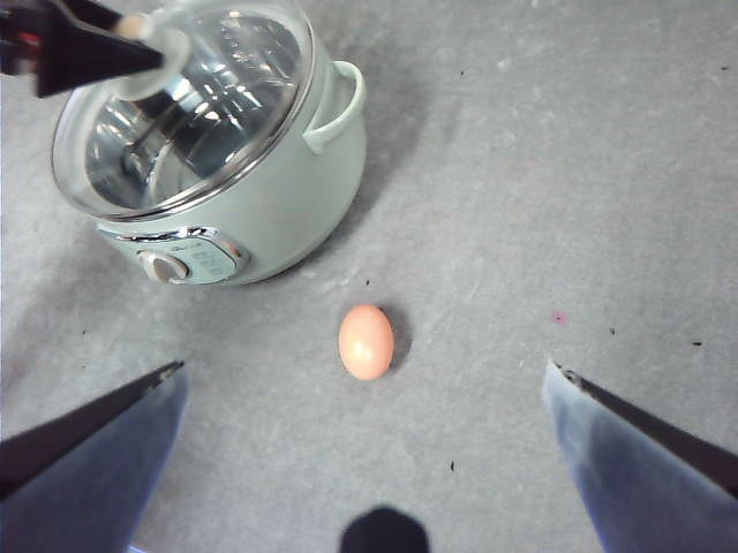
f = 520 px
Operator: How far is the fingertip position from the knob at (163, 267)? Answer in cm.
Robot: Around 32.5 centimeters.
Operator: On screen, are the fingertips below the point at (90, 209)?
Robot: Yes.
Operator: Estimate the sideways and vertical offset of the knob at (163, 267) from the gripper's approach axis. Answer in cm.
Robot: 16.8 centimeters to the left, 7.0 centimeters down.
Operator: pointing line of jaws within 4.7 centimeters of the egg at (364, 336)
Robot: No.
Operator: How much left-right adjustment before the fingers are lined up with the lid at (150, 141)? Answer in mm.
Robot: 209 millimeters to the left.
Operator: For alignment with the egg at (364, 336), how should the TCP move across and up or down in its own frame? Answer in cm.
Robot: 0.9 centimeters to the left, 11.0 centimeters down.
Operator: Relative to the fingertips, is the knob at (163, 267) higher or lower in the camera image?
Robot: Higher.
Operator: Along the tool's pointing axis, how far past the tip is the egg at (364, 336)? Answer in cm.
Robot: Around 22.7 centimeters.
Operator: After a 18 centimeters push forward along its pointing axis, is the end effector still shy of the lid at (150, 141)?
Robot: Yes.
